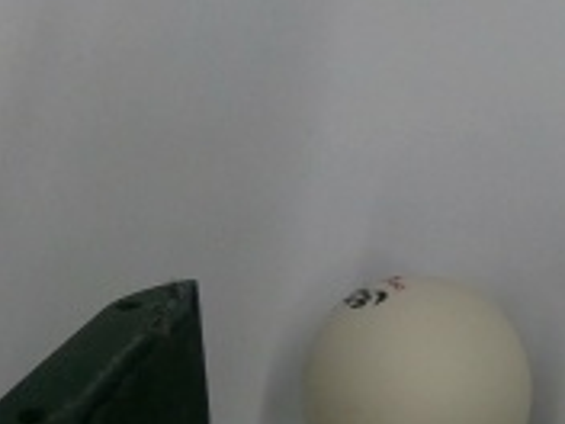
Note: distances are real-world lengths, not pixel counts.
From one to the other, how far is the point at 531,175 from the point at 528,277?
0.88 inches

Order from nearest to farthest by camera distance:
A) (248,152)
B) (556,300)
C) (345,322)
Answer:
(345,322) → (556,300) → (248,152)

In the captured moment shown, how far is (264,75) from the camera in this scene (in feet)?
0.532

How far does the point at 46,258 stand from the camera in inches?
6.44

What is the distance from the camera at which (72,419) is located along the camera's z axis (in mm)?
70

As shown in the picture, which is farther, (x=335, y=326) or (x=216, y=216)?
(x=216, y=216)

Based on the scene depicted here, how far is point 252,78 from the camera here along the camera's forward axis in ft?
0.533

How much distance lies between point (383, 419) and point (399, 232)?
52mm

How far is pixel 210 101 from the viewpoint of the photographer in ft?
0.536

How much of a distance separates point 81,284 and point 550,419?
104 millimetres

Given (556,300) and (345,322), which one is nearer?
(345,322)

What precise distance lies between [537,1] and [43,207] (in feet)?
0.389

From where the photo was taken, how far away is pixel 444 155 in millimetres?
150

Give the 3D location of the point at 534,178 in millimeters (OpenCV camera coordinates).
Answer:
(54, -8, 145)

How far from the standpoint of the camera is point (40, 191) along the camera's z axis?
0.167 metres

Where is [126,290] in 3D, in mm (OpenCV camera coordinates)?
(-33, 17, 158)

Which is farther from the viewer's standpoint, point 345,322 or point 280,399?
point 280,399

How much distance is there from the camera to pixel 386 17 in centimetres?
15.9

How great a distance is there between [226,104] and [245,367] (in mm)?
58

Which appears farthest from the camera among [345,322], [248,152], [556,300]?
[248,152]

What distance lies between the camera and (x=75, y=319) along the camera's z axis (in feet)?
0.523

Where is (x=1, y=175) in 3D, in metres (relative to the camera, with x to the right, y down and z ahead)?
(-0.061, -0.008, 0.170)

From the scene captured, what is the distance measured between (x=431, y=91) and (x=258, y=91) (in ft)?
0.126
